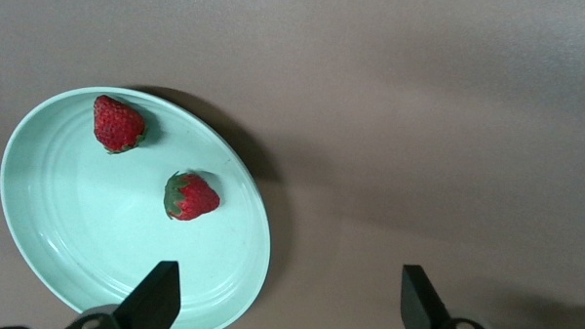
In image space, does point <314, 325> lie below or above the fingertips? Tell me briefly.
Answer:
Point <314, 325> appears below the fingertips in the image.
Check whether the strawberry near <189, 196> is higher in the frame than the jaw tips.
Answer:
Yes.
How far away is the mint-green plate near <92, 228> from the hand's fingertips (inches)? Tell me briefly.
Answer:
It measures 8.3 inches.
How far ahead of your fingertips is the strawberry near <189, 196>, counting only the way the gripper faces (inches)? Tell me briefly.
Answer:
Estimated 3.3 inches.
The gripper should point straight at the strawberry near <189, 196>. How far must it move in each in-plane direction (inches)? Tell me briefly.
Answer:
That's 2.8 inches to the left and 0.8 inches up.
